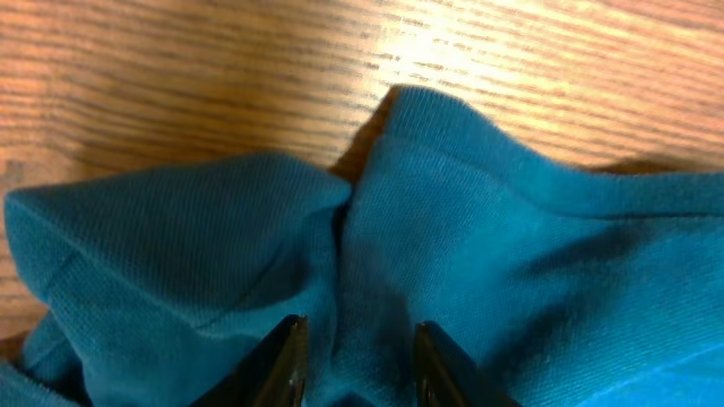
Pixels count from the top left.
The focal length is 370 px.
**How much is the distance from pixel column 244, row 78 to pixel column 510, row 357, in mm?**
127 mm

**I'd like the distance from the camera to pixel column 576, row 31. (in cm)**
12.0 cm

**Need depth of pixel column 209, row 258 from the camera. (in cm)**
10.3 cm

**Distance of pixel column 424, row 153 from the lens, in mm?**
116 mm

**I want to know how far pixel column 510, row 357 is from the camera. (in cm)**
12.5 cm

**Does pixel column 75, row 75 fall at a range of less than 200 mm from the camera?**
yes

